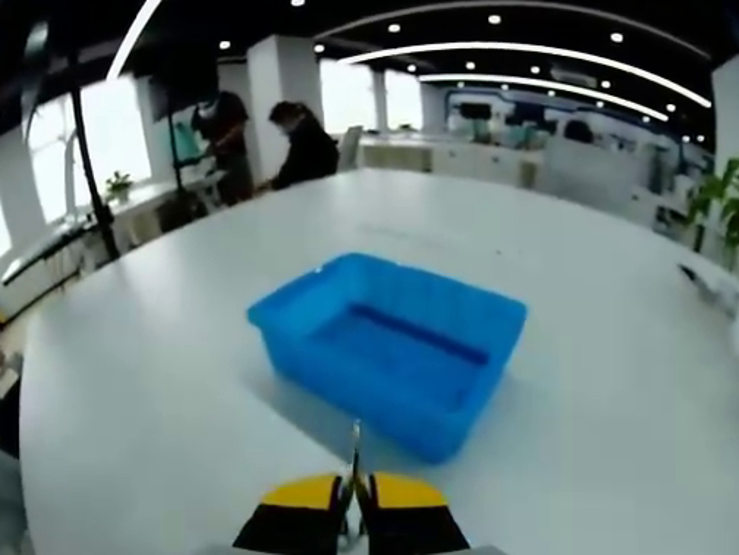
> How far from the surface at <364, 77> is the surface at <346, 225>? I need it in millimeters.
5428
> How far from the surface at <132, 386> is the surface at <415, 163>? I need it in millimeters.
3721
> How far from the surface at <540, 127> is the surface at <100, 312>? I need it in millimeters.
5525
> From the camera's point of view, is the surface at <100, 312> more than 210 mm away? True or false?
true
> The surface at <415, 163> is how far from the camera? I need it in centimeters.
354.6
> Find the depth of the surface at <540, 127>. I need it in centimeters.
407.7
